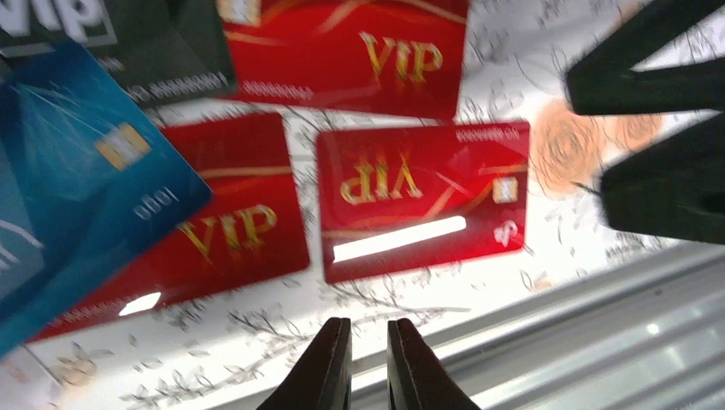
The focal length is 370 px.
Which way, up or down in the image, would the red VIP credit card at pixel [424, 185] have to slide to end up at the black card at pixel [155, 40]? up
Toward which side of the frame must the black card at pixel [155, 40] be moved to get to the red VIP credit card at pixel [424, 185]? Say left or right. right
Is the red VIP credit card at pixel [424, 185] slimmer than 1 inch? no
